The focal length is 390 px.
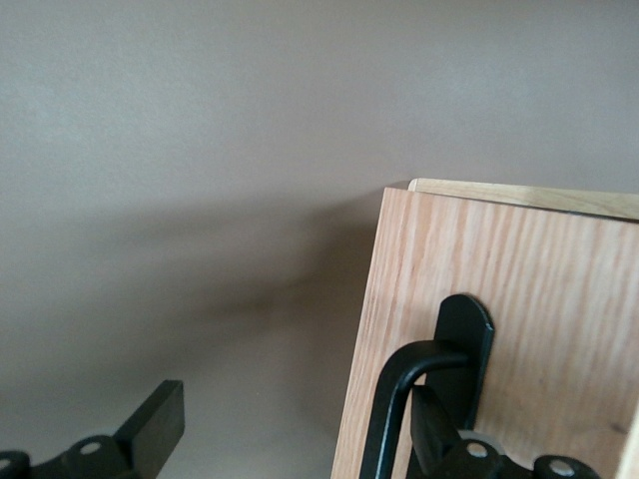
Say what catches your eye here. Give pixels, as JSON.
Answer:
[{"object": "wire handle", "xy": [399, 400]}]

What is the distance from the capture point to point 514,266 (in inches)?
5.80

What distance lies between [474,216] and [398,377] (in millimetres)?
76

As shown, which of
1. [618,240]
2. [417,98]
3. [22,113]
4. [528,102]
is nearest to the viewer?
[618,240]

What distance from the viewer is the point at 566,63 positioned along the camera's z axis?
0.46 m

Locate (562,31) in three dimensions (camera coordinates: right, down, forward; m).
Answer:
(0.279, -0.248, 0.448)

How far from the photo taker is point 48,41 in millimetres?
278

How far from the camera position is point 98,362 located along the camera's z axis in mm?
337

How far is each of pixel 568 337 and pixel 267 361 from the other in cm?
32.0

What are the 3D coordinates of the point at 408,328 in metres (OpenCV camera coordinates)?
(0.044, 0.043, 0.198)

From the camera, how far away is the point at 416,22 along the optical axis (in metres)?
0.38

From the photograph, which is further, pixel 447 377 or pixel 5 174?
pixel 5 174

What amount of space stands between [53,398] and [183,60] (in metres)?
0.30

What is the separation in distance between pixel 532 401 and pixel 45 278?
344 mm

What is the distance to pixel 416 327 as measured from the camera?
0.632ft

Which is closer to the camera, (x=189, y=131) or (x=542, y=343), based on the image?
(x=542, y=343)

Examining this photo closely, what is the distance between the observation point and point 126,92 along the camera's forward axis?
0.992ft

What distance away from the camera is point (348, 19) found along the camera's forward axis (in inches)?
13.94
